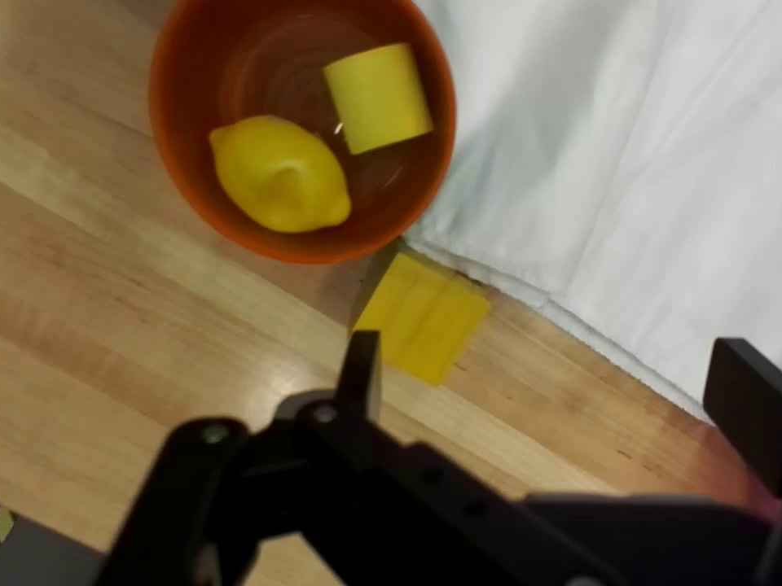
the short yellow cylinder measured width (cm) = 3.5
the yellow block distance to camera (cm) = 27.5
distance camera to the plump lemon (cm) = 23.3
